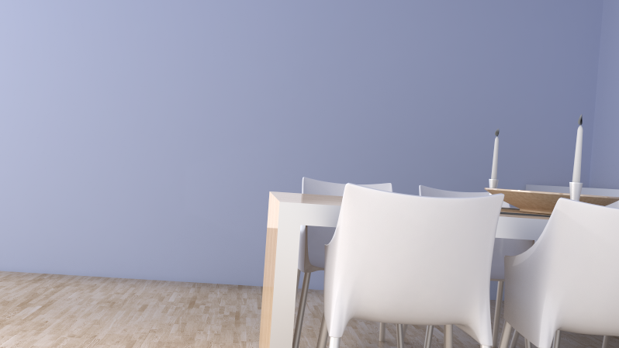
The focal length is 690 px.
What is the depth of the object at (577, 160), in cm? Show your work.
Opposite edges: (579, 117), (578, 200)
True size: about 27.6 cm
Apparent size = sqrt((579 - 578)^2 + (200 - 117)^2) = 83 px
Distance = focal length * true size / apparent size = 690 * 27.6 / 83 = 229.4 cm
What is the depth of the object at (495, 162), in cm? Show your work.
Opposite edges: (495, 130), (494, 188)
True size: about 25.2 cm
Apparent size = sqrt((495 - 494)^2 + (188 - 130)^2) = 58 px
Distance = focal length * true size / apparent size = 690 * 25.2 / 58 = 299.8 cm
